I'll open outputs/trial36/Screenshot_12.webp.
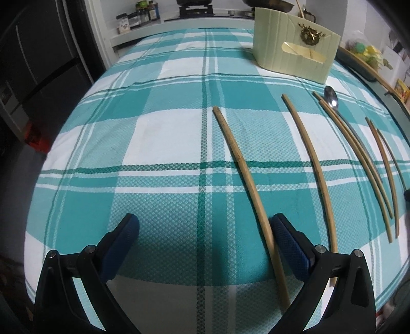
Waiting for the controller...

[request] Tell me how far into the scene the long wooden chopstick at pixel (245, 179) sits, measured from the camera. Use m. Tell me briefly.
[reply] Somewhere near 0.124 m.
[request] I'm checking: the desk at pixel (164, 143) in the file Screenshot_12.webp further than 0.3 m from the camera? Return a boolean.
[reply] false
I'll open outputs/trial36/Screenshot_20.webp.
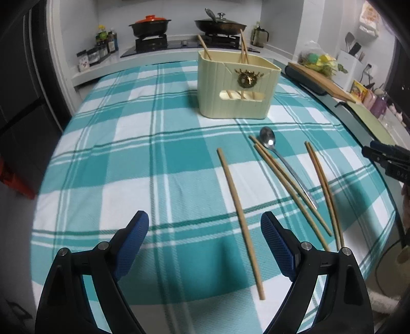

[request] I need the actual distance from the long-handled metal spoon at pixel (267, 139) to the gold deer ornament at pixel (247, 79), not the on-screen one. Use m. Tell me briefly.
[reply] Estimated: 0.116 m.
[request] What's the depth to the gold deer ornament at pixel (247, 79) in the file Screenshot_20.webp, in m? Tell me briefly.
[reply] I'd estimate 0.246 m.
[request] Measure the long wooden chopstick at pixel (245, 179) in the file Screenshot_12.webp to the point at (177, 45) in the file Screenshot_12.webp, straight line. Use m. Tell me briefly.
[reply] Roughly 0.426 m in a straight line.
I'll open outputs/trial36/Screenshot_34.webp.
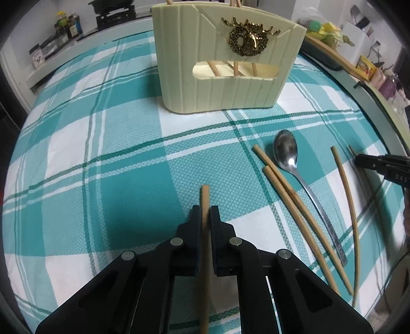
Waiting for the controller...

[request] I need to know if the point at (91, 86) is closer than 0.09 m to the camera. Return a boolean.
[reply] false
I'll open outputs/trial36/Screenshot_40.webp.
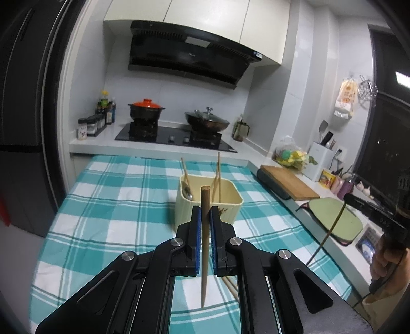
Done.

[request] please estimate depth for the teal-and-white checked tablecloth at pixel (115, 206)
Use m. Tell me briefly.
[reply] Maybe 0.421 m.
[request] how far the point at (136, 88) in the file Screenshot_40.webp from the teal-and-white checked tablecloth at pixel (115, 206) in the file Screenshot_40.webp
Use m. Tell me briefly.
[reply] Around 1.007 m.
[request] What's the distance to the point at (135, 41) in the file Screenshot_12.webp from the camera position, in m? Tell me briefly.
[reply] I'd say 0.488 m.
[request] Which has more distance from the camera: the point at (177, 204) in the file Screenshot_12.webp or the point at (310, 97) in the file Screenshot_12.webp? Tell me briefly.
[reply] That's the point at (310, 97) in the file Screenshot_12.webp.
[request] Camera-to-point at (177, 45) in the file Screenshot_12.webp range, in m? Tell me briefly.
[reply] 0.336 m.
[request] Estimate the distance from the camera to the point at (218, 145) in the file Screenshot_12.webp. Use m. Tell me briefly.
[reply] Estimated at 0.145 m.
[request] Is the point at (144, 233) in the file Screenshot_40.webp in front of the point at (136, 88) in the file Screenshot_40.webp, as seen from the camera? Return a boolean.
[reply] true
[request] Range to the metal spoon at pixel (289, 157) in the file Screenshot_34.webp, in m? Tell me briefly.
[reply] Close to 0.139 m.
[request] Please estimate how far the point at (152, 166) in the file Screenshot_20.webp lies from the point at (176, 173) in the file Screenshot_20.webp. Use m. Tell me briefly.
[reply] Around 0.042 m, point to point.
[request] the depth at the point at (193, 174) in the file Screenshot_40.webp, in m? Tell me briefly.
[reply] Somewhere near 0.726 m.
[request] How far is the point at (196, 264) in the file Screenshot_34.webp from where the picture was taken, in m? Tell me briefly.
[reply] 0.069 m from the camera.
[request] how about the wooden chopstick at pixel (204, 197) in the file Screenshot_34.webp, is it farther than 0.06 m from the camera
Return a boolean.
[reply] true
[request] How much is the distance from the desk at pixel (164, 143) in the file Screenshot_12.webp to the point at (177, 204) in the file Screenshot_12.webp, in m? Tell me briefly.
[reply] I get 0.063 m.
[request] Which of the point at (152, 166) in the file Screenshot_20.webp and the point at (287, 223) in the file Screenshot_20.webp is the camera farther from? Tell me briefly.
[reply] Looks like the point at (152, 166) in the file Screenshot_20.webp.
